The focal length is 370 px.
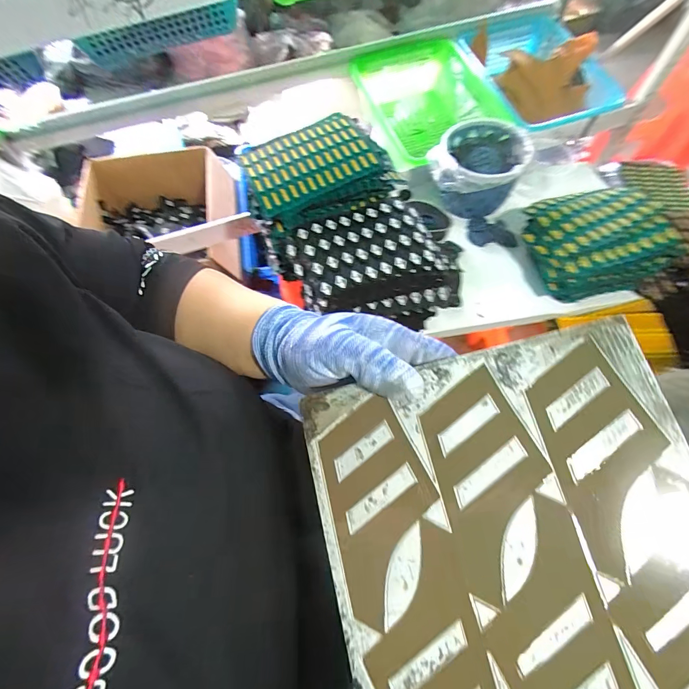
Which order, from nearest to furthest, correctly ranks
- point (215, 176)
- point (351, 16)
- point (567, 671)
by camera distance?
1. point (567, 671)
2. point (215, 176)
3. point (351, 16)

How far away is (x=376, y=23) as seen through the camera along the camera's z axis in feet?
6.954

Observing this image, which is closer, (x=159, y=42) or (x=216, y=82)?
(x=159, y=42)

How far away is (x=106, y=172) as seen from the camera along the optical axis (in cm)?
113.1

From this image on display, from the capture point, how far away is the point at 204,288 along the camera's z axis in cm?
30.6

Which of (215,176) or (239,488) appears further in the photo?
(215,176)

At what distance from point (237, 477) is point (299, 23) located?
252.5cm

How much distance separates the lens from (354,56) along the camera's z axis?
909 mm

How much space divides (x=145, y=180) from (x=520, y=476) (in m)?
1.318

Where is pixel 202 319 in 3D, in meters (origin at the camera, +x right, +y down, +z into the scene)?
(-0.116, -0.020, 0.300)

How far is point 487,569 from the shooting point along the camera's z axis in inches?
7.30

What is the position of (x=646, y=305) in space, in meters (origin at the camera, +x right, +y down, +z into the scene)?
(0.560, -0.073, 0.682)

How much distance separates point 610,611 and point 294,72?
1086 mm

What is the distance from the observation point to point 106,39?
509mm

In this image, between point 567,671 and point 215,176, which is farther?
point 215,176

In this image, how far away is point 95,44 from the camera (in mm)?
514

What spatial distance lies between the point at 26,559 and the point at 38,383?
0.072m

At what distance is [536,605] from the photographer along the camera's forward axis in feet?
0.593

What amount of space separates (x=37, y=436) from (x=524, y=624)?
242 mm

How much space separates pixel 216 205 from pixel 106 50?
0.628 meters

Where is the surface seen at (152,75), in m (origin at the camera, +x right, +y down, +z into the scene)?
(-1.110, -1.558, 2.129)

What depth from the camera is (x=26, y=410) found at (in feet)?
0.527

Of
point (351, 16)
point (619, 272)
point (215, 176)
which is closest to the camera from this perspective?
point (619, 272)
